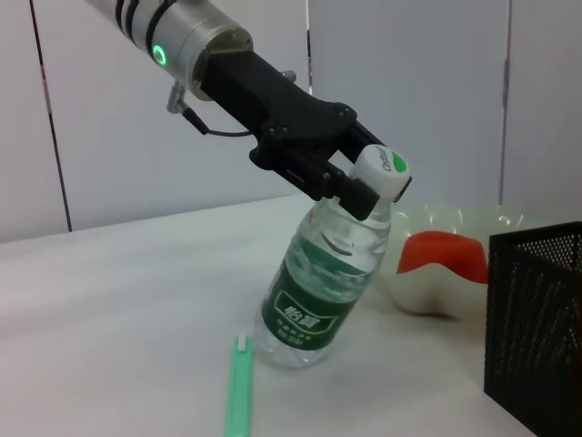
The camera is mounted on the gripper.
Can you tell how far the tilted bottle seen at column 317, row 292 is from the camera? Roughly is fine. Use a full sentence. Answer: The camera sees the tilted bottle seen at column 317, row 292 at a depth of 36 cm.
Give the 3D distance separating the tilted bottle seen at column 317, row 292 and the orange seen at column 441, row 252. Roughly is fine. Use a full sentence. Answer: The distance of the tilted bottle seen at column 317, row 292 from the orange seen at column 441, row 252 is about 15 cm.
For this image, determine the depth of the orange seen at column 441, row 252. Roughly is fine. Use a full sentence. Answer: Seen from the camera, the orange seen at column 441, row 252 lies at a depth of 46 cm.
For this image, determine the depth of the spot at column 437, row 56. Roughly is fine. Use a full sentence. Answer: The range from the camera to the spot at column 437, row 56 is 66 cm.
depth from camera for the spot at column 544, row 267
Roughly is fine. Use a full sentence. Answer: In this image, the depth of the spot at column 544, row 267 is roughly 30 cm.
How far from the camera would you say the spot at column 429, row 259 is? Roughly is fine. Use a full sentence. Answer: The spot at column 429, row 259 is at a depth of 46 cm.
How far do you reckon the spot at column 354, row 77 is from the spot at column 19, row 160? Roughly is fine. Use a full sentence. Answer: In the real scene, the spot at column 354, row 77 and the spot at column 19, row 160 are separated by 49 cm, point to point.
